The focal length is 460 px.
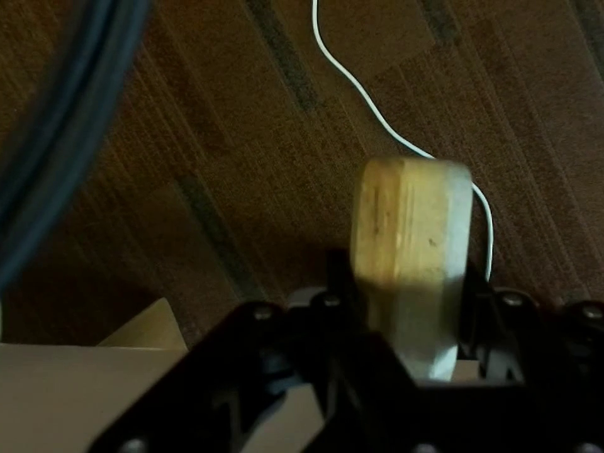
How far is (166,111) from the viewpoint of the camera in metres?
0.97

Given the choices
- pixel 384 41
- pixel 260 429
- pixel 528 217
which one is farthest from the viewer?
pixel 528 217

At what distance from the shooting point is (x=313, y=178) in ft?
3.28

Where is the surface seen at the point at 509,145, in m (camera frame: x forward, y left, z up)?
(1.008, -0.455, 0.179)

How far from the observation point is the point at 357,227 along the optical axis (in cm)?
14.7

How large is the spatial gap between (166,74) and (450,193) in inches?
36.82

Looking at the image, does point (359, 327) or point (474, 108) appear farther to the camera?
point (474, 108)

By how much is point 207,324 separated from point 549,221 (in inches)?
31.64

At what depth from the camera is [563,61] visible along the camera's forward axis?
0.99 m

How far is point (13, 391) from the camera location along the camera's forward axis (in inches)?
13.43

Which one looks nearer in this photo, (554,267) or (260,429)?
(260,429)

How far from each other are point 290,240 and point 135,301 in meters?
0.37

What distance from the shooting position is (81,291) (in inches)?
39.62

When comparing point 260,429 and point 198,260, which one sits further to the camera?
point 198,260

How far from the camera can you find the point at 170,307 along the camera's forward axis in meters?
1.02

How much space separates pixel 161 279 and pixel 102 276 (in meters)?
0.13

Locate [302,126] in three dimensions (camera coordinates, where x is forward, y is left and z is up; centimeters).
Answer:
(98.4, -0.1, 21.3)

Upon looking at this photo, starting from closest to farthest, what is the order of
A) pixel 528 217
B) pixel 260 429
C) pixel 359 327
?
pixel 359 327 → pixel 260 429 → pixel 528 217

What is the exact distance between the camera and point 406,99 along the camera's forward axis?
0.99 meters

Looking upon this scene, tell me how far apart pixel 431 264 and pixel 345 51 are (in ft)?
3.00

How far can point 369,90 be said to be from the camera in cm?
98.1

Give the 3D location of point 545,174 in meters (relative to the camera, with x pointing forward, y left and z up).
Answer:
(1.020, -0.541, 0.116)

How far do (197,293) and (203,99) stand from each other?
16.47 inches
